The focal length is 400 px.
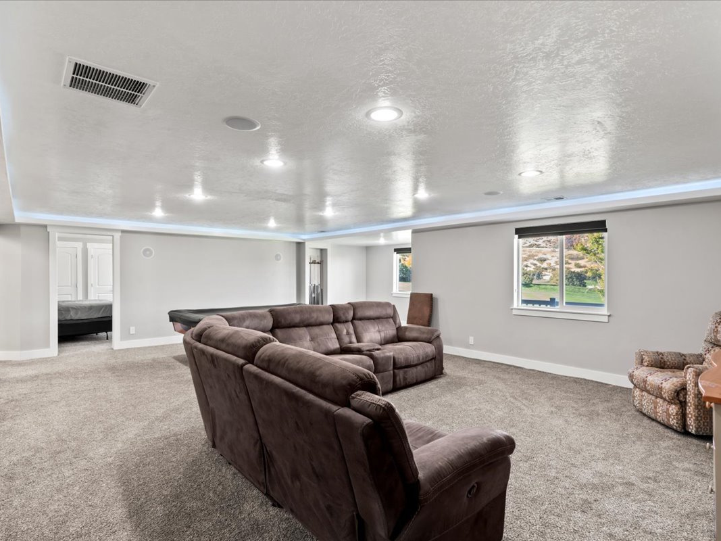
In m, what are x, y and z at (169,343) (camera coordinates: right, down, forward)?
(-3.75, 1.44, 7.89)

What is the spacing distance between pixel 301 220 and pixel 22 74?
5.16 metres

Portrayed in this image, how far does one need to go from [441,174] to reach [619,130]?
151 centimetres

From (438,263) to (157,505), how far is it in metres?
5.49

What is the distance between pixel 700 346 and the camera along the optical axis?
14.2ft

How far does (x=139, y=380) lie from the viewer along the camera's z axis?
201 inches

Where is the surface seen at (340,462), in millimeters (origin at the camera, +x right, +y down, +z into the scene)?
(-78, 736, 1541)

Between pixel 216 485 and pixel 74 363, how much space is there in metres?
4.94

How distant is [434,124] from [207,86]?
138 centimetres

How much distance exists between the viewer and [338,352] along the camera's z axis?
198 inches

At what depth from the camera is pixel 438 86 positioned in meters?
2.08

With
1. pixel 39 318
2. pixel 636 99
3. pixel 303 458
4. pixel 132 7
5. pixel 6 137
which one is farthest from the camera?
pixel 39 318

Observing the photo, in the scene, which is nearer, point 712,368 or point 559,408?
point 712,368

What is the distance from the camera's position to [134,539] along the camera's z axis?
6.62ft

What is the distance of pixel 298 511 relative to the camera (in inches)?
79.0

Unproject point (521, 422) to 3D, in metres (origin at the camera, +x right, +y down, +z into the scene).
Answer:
(1.46, 1.37, 3.61)

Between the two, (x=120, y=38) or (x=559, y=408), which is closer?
(x=120, y=38)

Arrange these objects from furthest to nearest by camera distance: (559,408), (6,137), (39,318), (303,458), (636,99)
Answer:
(39,318)
(559,408)
(6,137)
(636,99)
(303,458)

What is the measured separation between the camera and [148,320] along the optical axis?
7.71m

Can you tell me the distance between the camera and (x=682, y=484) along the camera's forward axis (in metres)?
2.54

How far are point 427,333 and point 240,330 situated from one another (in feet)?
11.0

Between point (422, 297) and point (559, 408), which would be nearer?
point (559, 408)

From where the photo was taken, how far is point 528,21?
154 cm
